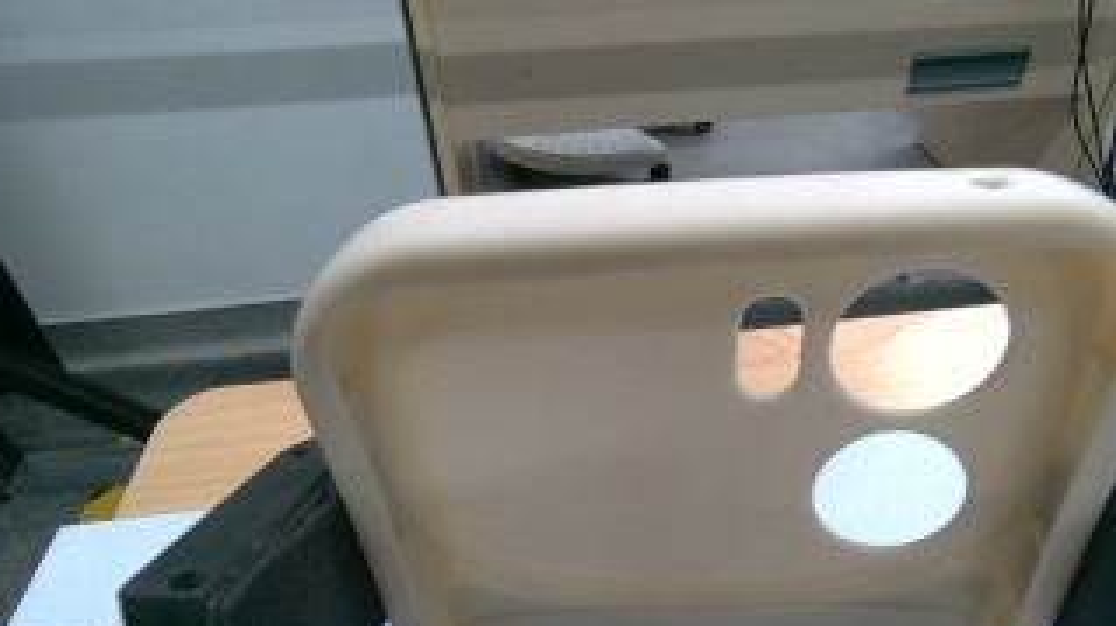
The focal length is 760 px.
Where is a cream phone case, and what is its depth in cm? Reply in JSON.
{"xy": [729, 508], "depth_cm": 8.5}
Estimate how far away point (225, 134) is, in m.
1.146
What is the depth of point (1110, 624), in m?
0.084
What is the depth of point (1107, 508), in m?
0.082
